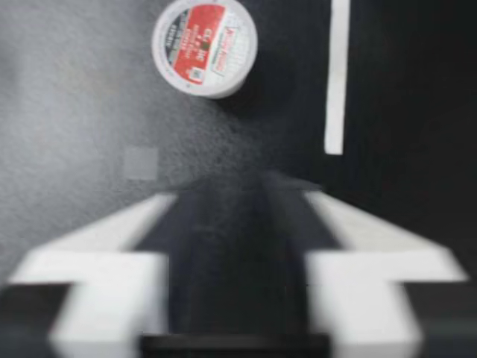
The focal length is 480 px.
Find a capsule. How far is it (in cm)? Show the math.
Position in the image: (205, 46)
Opposite edges: (152, 49), (256, 49)
Span in pixels = 256 - 152 = 104 px
Real span: about 5.0 cm
Distance from the camera = focal length * real span / span in pixels = 480 * 5.0 / 104 = 23.1 cm
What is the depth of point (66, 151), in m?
0.267
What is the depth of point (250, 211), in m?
0.257
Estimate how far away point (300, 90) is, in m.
0.257
